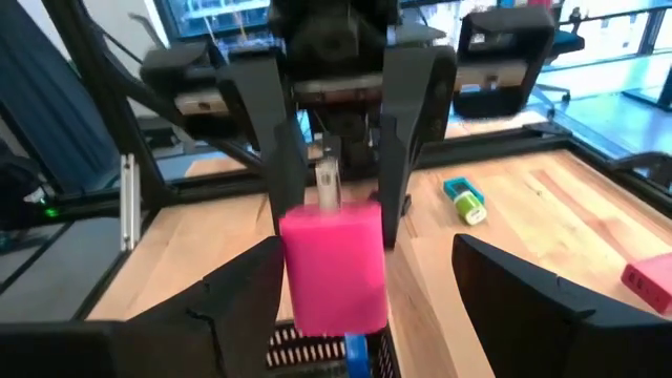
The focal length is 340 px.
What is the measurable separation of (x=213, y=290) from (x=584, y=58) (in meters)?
4.158

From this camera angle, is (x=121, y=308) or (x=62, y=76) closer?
(x=121, y=308)

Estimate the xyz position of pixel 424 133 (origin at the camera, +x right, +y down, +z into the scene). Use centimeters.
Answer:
(4.0, -2.7, 16.5)

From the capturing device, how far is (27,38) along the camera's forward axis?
2286mm

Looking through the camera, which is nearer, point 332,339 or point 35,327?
point 35,327

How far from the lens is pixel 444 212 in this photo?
1.578 feet

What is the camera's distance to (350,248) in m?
0.106

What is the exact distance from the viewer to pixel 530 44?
14.7cm

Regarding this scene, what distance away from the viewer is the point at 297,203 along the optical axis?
13.2cm

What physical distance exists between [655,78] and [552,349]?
4009 millimetres

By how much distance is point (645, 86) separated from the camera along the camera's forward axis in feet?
9.252

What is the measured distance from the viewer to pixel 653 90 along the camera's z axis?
276.2cm

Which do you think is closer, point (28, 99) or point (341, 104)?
point (341, 104)

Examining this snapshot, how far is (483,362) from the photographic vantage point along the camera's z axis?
29.6cm

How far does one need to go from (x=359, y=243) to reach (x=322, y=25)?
0.333ft

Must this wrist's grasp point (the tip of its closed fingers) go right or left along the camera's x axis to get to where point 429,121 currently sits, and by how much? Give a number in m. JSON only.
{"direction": "right", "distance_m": 0.031}

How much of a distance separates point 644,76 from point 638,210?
3.582m

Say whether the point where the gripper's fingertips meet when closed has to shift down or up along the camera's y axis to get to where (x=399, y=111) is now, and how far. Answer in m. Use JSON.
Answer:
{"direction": "up", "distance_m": 0.049}

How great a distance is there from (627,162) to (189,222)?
658 mm

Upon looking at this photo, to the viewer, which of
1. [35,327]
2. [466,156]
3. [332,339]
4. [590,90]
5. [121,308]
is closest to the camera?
[35,327]

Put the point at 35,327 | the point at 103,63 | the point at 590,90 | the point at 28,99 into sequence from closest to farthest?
the point at 35,327
the point at 103,63
the point at 28,99
the point at 590,90

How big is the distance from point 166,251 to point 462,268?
491 millimetres

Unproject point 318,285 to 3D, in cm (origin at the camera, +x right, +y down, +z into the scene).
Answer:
(-0.8, 3.1, 10.9)

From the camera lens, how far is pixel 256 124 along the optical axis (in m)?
0.140

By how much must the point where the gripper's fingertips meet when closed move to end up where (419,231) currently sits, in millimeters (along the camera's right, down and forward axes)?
(91, 38, 344)

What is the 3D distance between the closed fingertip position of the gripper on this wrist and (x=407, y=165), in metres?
0.038

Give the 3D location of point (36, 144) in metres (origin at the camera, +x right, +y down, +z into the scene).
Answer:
(-1.979, -0.288, 2.173)
